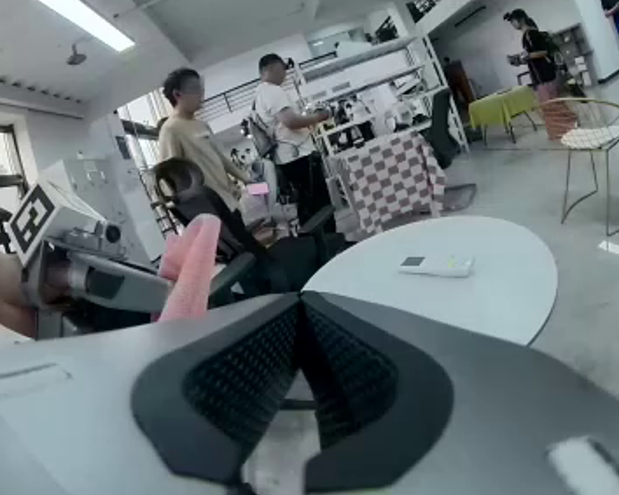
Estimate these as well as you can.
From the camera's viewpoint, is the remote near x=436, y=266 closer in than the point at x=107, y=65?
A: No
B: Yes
B: Yes
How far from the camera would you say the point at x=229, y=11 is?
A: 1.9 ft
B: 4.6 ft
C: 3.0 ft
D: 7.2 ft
D: 7.2 ft
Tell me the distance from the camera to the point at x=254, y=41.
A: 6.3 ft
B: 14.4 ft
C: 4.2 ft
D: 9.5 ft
D: 9.5 ft
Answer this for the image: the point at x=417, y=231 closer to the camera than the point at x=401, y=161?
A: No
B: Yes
B: Yes
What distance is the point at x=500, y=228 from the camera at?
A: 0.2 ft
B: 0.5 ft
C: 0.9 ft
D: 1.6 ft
D: 1.6 ft
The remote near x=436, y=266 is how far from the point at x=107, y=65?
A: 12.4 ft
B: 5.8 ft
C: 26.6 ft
A: 12.4 ft
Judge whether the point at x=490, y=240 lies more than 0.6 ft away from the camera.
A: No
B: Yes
B: Yes
